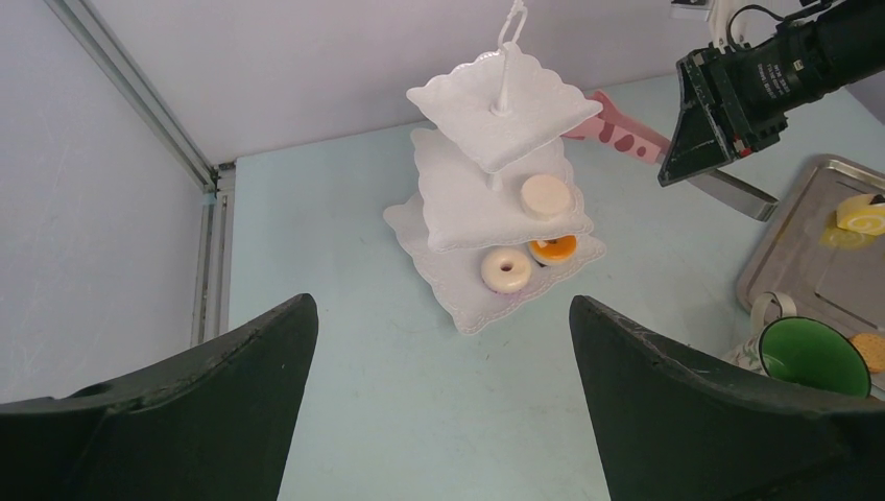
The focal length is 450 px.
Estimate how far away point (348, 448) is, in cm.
54.3
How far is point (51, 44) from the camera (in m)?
0.511
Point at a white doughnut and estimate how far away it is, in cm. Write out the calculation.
Location: (505, 263)
Edges: (481, 270), (530, 270)
Size in pixels = 530 - 481 = 49 px
Real size: about 6.7 cm
Depth = focal length * real size / size in pixels = 450 * 6.7 / 49 = 61.5 cm
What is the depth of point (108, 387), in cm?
7.5
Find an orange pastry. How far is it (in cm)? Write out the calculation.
Location: (554, 251)
Edges: (532, 255), (576, 248)
Size in pixels = sqrt((576 - 532)^2 + (255 - 248)^2) = 45 px
Real size: about 6.3 cm
Depth = focal length * real size / size in pixels = 450 * 6.3 / 45 = 63.0 cm
